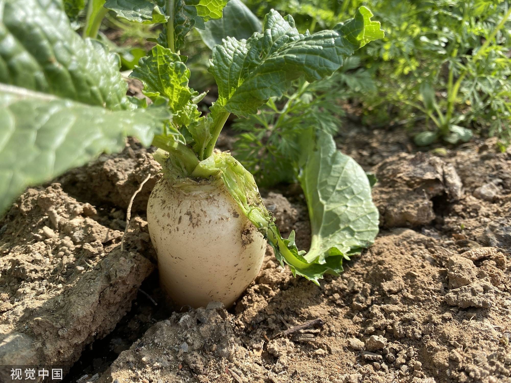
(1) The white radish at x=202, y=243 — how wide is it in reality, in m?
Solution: 0.066
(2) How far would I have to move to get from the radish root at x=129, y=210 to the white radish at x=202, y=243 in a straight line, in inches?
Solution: 2.7
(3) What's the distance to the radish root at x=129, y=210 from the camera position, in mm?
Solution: 441
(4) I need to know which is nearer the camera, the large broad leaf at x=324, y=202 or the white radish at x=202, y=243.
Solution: white radish
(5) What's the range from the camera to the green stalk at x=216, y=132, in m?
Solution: 0.408
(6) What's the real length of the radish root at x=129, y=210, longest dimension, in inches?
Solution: 2.2
